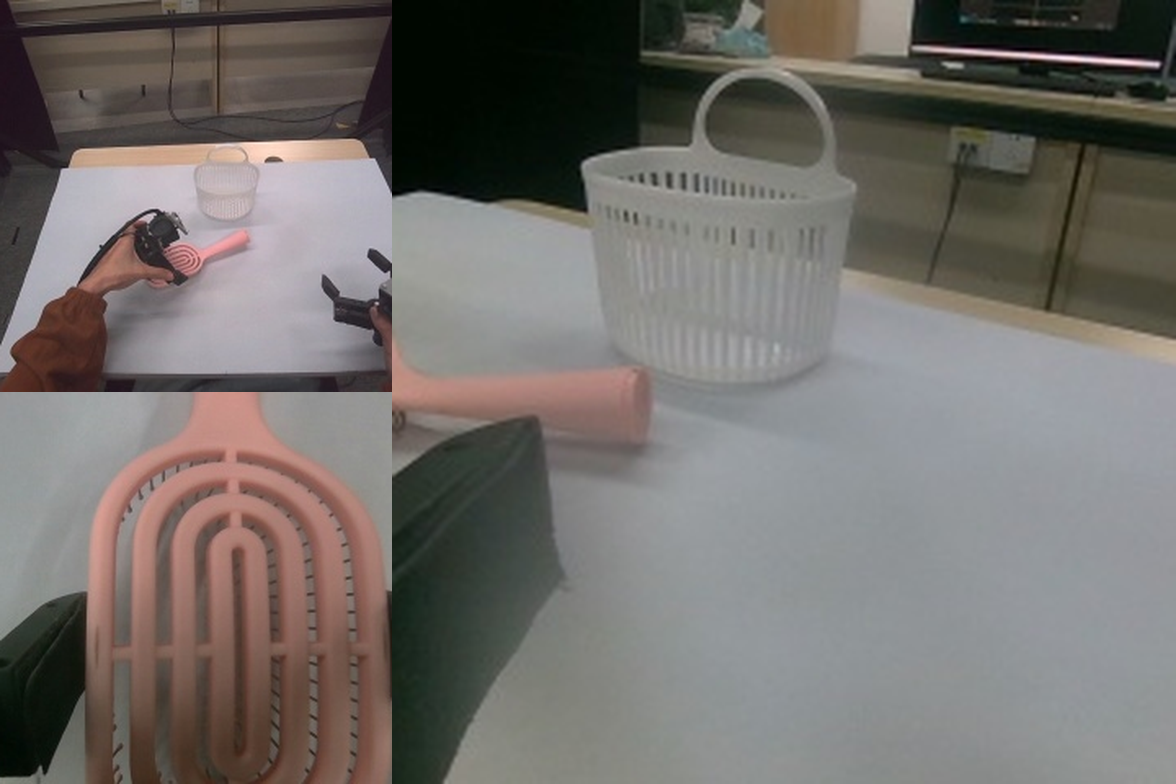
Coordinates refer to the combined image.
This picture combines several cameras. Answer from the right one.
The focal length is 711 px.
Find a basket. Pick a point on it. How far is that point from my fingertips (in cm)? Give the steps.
Where the fingertips would meet: at (888, 445), depth ≈ 11.2 cm
Basket: at (723, 273), depth ≈ 32.2 cm
Ahead = object depth - fingertip depth = 32.2 - 11.2 = 21.0 cm
Right of the fingertips ≈ -5.7 cm
Down from the fingertips ≈ -6.3 cm
Total distance = √(ahead² + right² + down²) = √(21.0² + (-5.7)² + (-6.3)²) = 22.7 cm
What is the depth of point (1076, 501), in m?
0.287
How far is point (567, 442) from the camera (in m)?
0.300
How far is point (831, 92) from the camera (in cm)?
149.0
